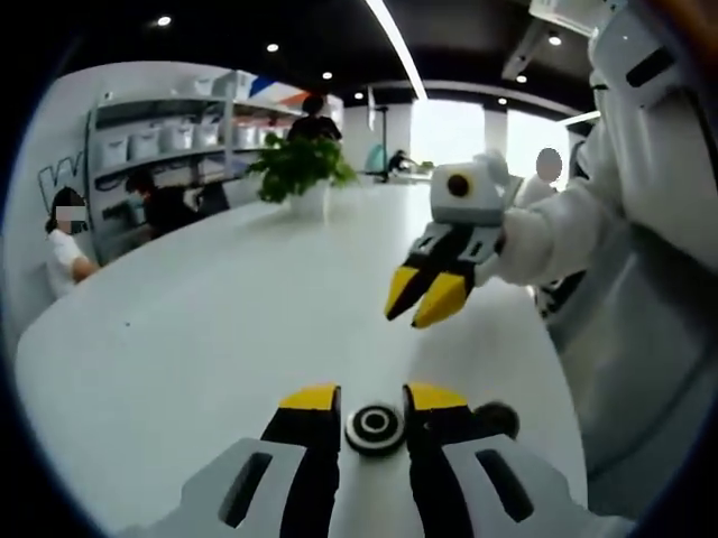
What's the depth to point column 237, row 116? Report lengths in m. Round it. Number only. 2.1
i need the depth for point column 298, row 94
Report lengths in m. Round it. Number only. 3.1
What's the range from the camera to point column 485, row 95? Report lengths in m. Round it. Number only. 3.5
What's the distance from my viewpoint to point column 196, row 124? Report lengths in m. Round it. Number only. 1.4
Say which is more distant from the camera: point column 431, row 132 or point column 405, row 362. point column 431, row 132
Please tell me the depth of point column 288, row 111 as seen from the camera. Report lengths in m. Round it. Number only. 2.5
